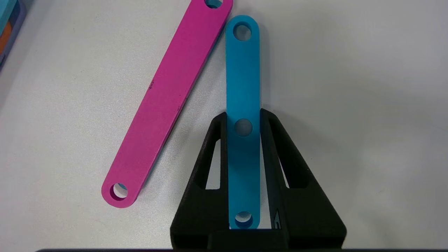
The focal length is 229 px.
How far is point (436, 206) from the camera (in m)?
0.134
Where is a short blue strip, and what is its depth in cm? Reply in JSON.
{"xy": [243, 115], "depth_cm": 12.1}
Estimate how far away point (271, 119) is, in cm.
11.8
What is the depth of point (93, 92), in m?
0.125
